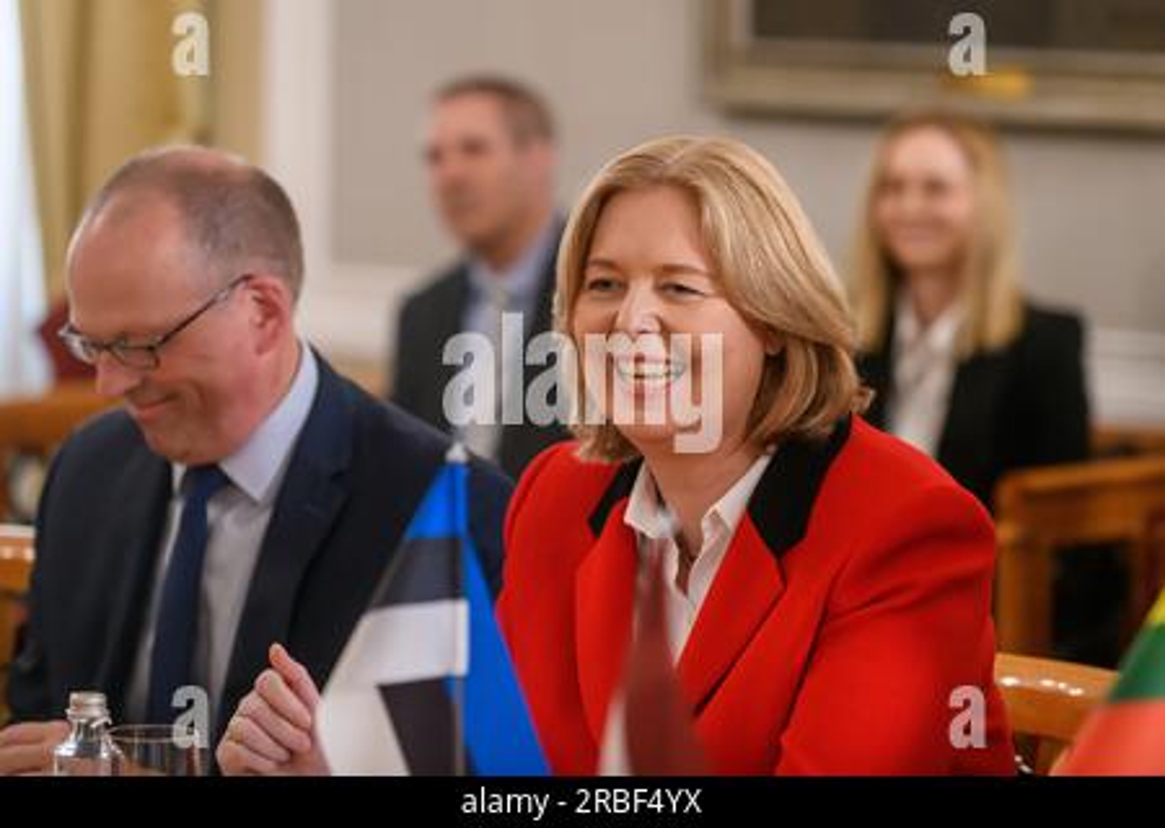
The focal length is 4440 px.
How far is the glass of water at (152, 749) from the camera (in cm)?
363.5
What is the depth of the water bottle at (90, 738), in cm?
375.1
